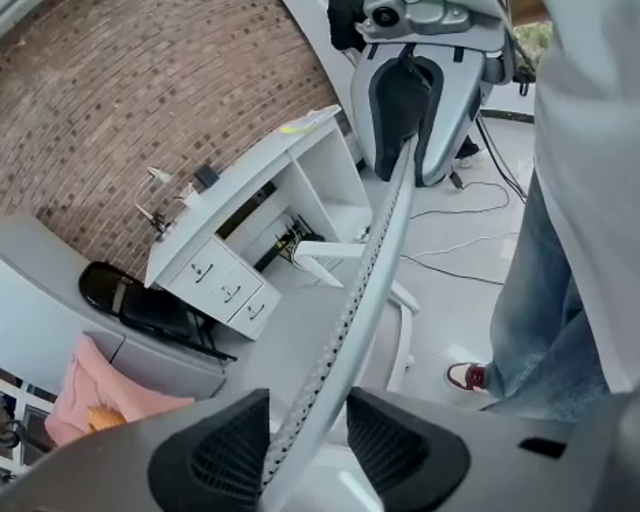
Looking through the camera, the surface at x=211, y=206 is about 0.863 metres away.
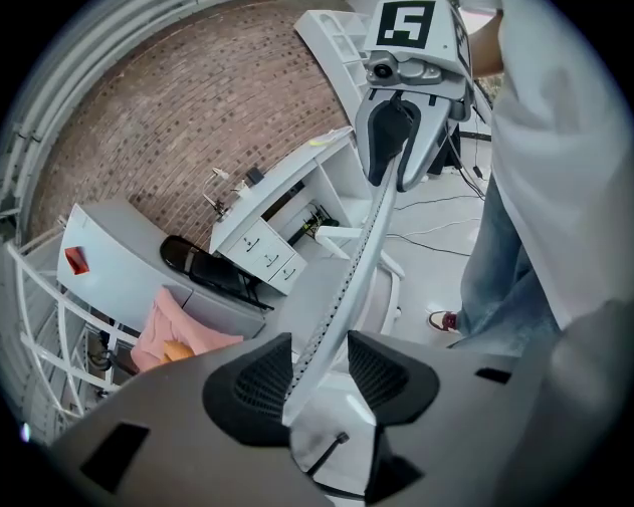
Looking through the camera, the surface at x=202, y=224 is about 1.128 metres away.
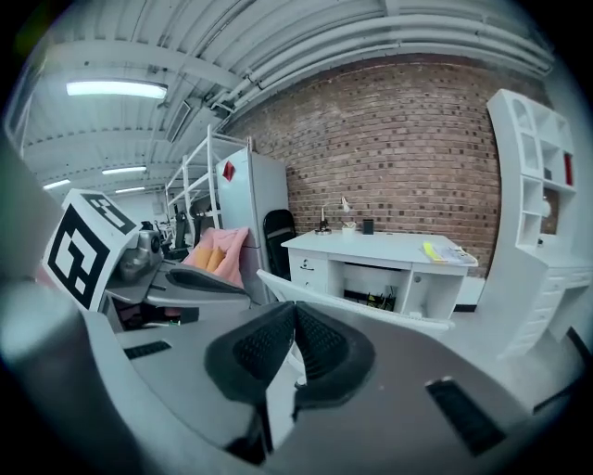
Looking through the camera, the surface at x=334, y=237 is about 1.123 metres away.
